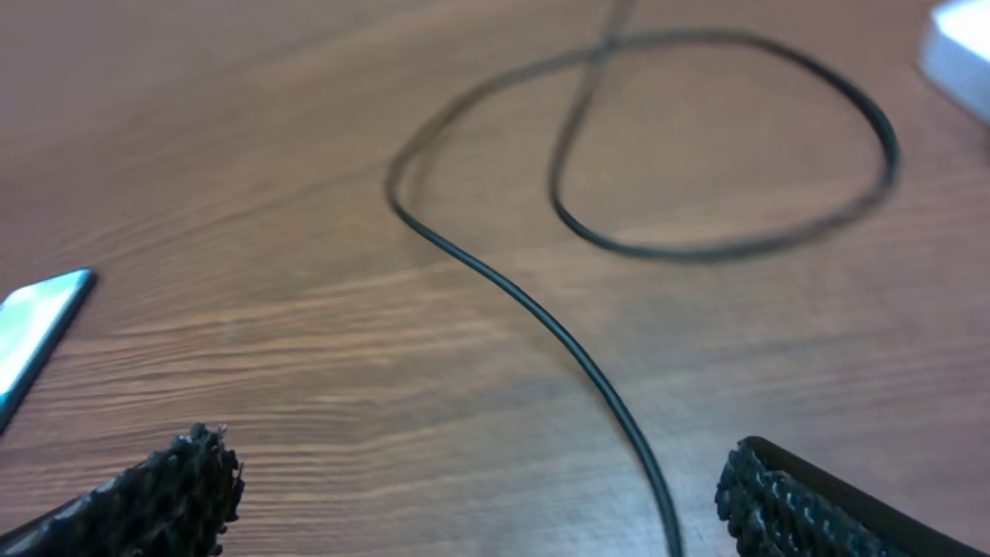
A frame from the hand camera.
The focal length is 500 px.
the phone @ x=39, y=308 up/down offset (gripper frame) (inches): down 3.7
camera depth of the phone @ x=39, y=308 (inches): 13.7
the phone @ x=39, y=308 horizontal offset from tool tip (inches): left 12.5
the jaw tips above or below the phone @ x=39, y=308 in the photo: below
